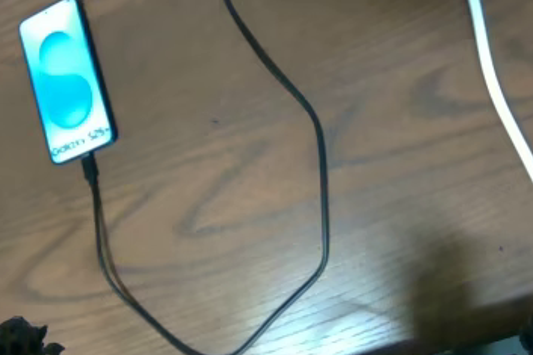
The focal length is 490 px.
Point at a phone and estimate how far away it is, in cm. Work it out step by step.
Location: (55, 35)
Endpoints: (47, 8), (85, 153)
Apparent span = sqrt((85 - 47)**2 + (153 - 8)**2) = 150 px
Actual span ~ 15.3 cm
Depth = focal length * actual span / apparent span = 490 * 15.3 / 150 = 50.0 cm
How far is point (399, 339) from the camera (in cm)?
39.0
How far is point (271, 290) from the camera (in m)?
0.421
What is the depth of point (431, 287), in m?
0.385
